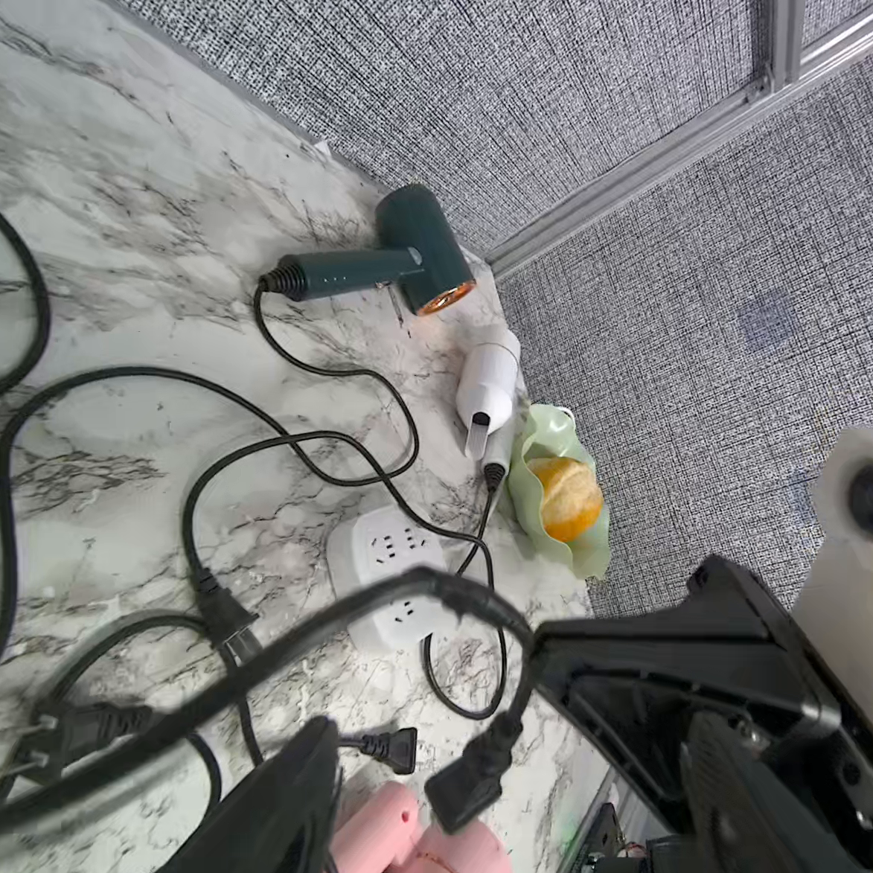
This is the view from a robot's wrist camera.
Viewing this photo on a small screen that starts at the top and scrolls down, which of the white power strip located at <378, 544> or the black plug located at <393, 746> comes into view first?
a) the black plug
b) the white power strip
Answer: b) the white power strip
If you crop this photo a little at a time from the bottom edge, which of the white power strip located at <378, 544> or the black plug located at <393, 746> gets cut off first?
a) the black plug
b) the white power strip
Answer: a) the black plug
